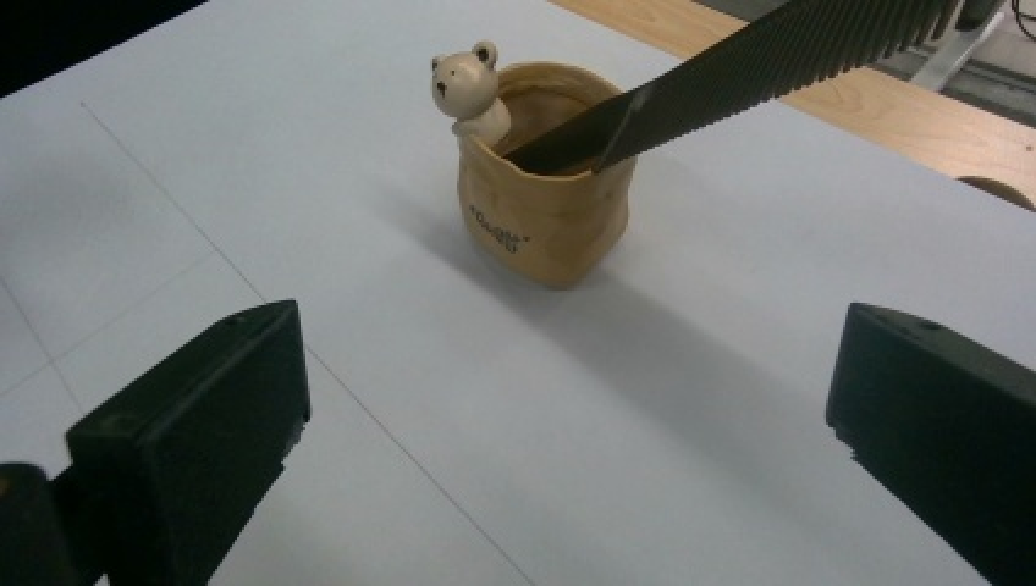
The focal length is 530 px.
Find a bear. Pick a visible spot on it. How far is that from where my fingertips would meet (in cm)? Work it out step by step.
Where the fingertips would meet: at (558, 333), depth ≈ 11.2 cm
Bear: at (465, 84), depth ≈ 20.2 cm
Forward = object depth - fingertip depth = 20.2 - 11.2 = 9.0 cm
Right of the fingertips ≈ -2.8 cm
Down from the fingertips ≈ -8.8 cm
Total distance = sqrt(forward^2 + right^2 + down^2) = sqrt(9.0^2 + (-2.8)^2 + (-8.8)^2) = 12.9 cm
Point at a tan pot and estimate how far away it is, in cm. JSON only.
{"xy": [546, 220], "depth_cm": 21.9}
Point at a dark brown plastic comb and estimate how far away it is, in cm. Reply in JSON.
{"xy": [817, 37], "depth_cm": 12.5}
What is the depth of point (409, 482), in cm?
21.9
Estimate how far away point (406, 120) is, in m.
0.34
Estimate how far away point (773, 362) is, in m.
0.24
